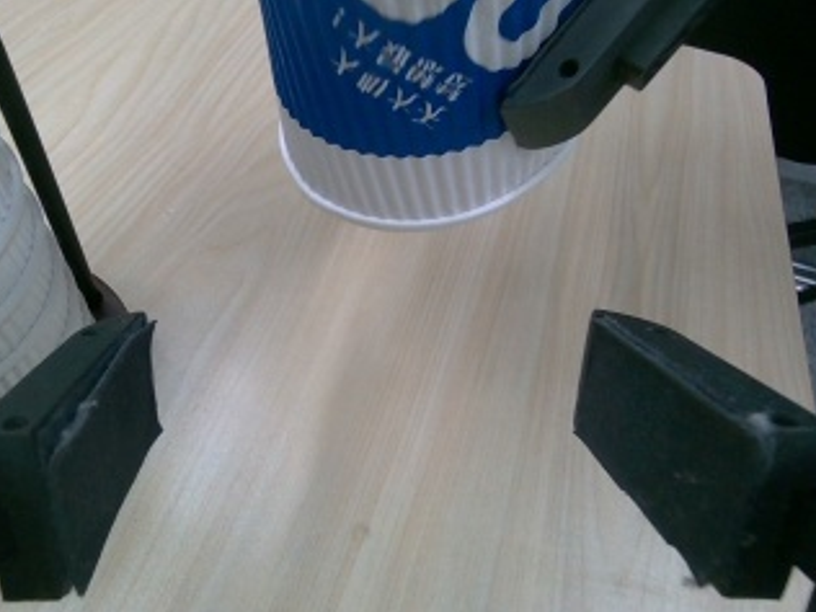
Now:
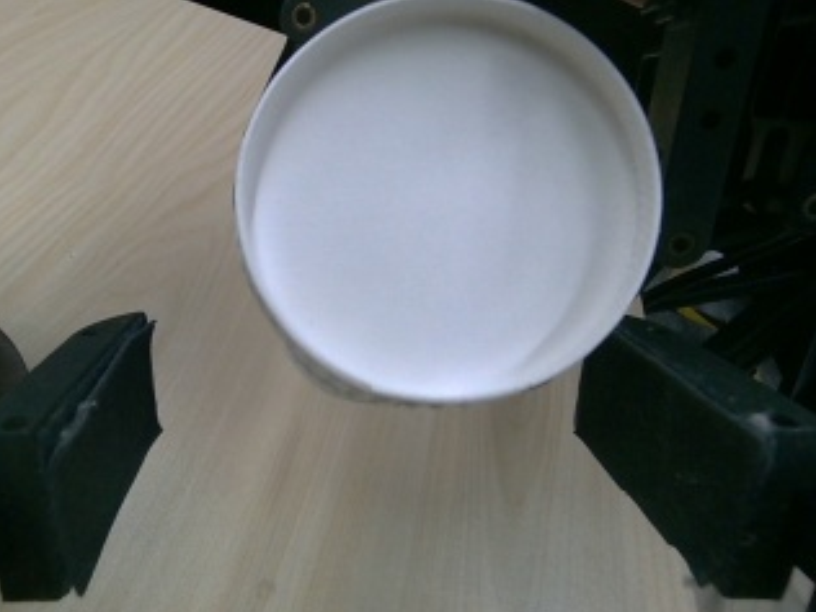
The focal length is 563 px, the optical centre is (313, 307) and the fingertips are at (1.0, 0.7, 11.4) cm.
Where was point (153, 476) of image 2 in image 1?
[251, 422]
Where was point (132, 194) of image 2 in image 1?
[223, 148]
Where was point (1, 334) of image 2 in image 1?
[107, 289]
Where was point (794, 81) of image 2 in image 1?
out of view
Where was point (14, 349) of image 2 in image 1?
[119, 303]
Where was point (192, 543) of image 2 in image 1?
[289, 486]
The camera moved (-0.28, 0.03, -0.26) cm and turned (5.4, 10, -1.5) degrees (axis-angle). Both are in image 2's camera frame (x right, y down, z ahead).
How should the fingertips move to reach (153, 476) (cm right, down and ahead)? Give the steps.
Same point in image 1: (251, 422)
Lens distortion: small
Corrected for the turn = (251, 422) rotated by (-5.4, -10, 1.5) degrees = (142, 481)
Parallax in x = 142 − 153 = -11 px
Pixels from centre = 142 − 313 = -171 px
Depth = (focal length × move right − pixels from centre × move ahead) ÷ parallax = (563 × (-0.28) − (-171) × (-0.26)) ÷ (-11) = (-157.64 − 44.46) ÷ (-11) = -202.1 ÷ (-11) = 18.4 cm
Right of the camera = (x − centre x) × depth ÷ focal length = (153 − 313) × 18.4 ÷ 563 = -5.2 cm
Down from the camera = (y − centre y) × depth ÷ focal length = (476 − 307) × 18.4 ÷ 563 = 5.5 cm
From the fingertips = (right, down, depth) − fingertips = (-5.2, 5.5, 18.4) − (1.0, 0.7, 11.4) = (-6.2, 4.8, 7.0) cm
If I closed now, would that point be between the fingertips? no
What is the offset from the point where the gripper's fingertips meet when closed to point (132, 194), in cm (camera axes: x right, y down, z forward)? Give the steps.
Same point in image 1: (223, 148)
Lens distortion: small
Corrected for the turn = (223, 148) rotated by (-5.4, -10, 1.5) degrees = (125, 195)
Parallax in x = 125 − 132 = -7 px, too small to triangulate
Estimated depth ≈ 28.5 cm
Right of the camera = (x − centre x) × depth ÷ focal length = (132 − 313) × 28.5 ÷ 563 = -9.2 cm
Down from the camera = (y − centre y) × depth ÷ focal length = (194 − 307) × 28.5 ÷ 563 = -5.7 cm
From the fingertips = (right, down, depth) − fingertips = (-9.2, -5.7, 28.5) − (1.0, 0.7, 11.4) = (-10.2, -6.4, 17.1) cm
If I closed now, would that point be between the fingertips? no
